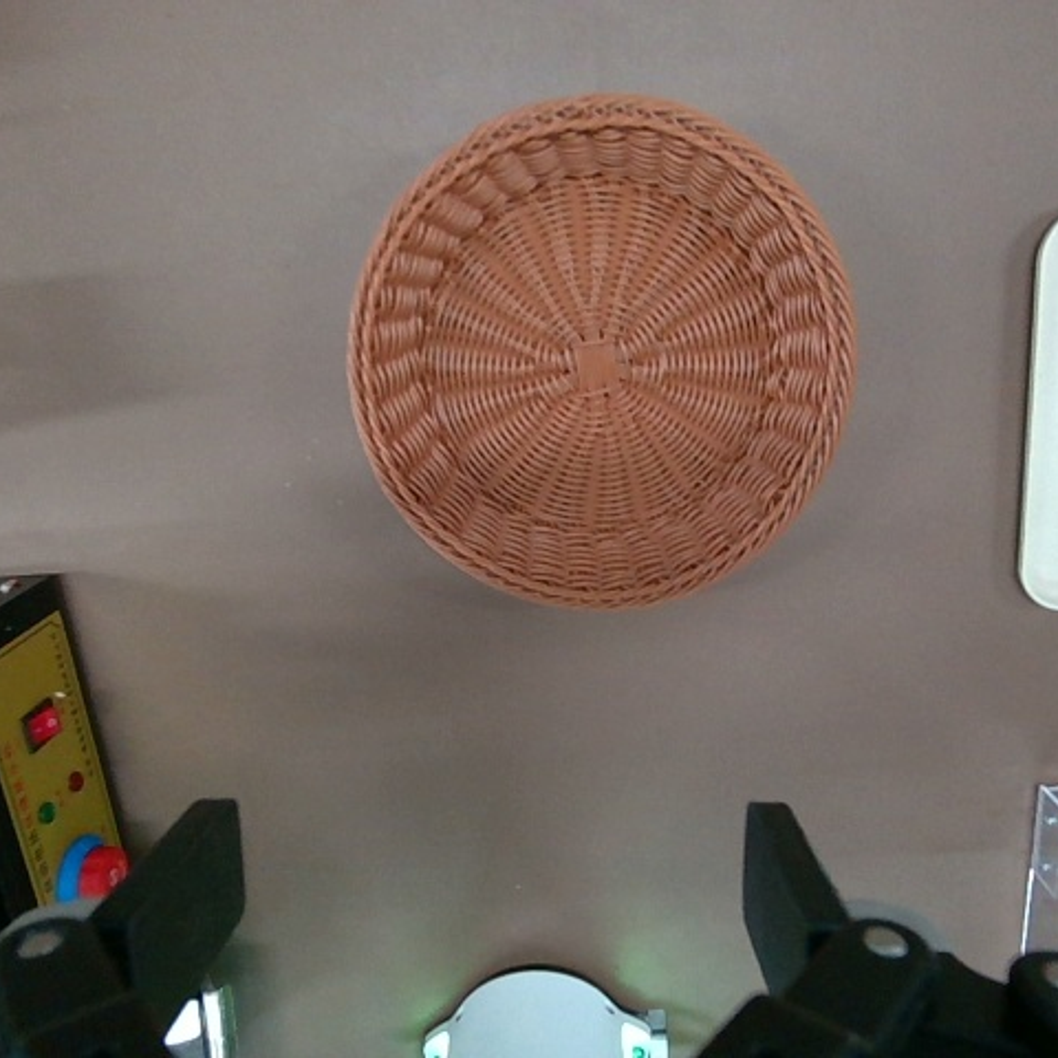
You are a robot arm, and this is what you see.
In reality, the basket at column 605, row 358 is 11 inches wide.
